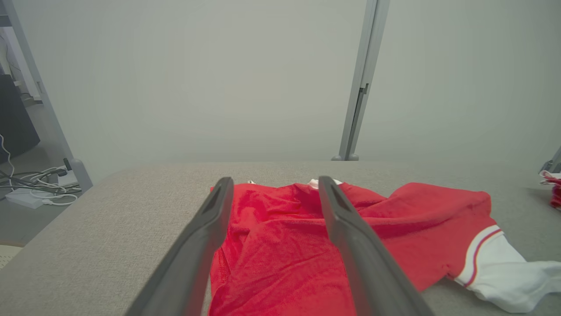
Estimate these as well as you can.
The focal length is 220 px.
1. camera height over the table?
22.8 centimeters
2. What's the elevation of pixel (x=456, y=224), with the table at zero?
3.8 centimeters
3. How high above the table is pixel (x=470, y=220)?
3.5 centimeters
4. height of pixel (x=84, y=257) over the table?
0.0 centimeters
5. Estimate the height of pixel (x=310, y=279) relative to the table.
1.8 centimeters
